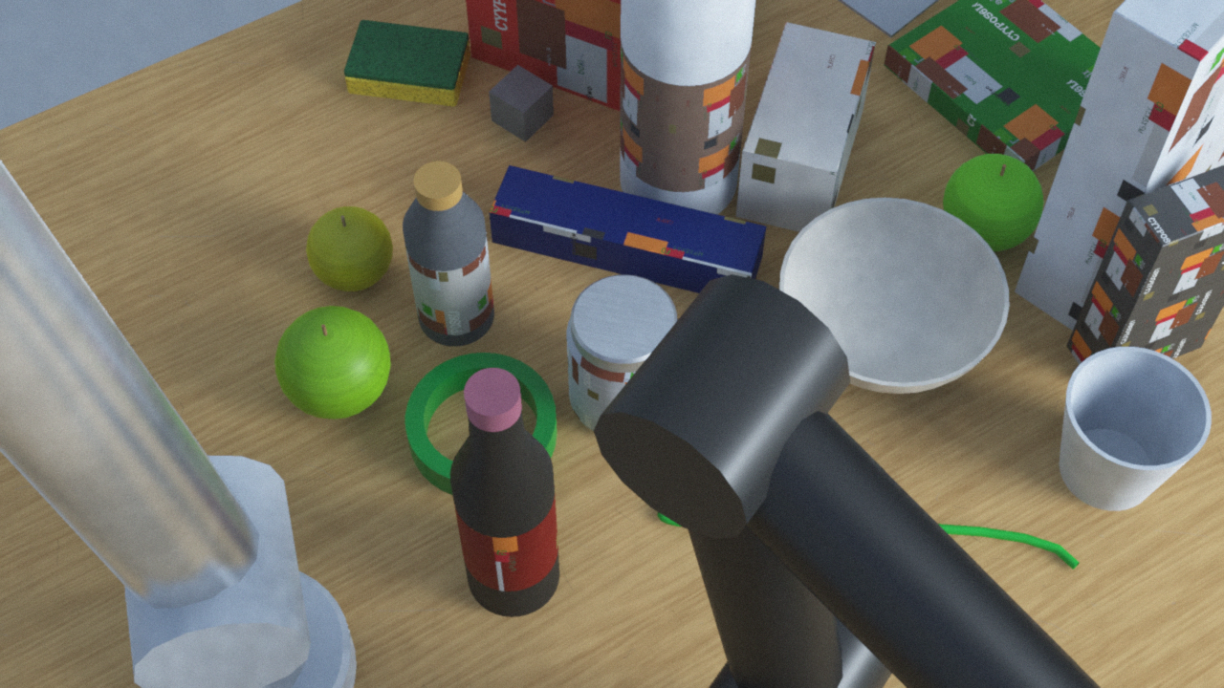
<question>Range to the box at (x=999, y=74) (mm)?</question>
<answer>roughly 1299 mm</answer>
<question>What distance separates the bowl at (x=900, y=291) from the camera (mm)?</question>
<answer>roughly 1216 mm</answer>
<question>How far is the sponge at (x=407, y=62) from me, looking through this camera (mm)?</question>
<answer>roughly 1304 mm</answer>
<question>I need to know which of the spot at pixel (x=1088, y=394) and the spot at pixel (x=952, y=632) is farther from the camera.</question>
<answer>the spot at pixel (x=1088, y=394)</answer>
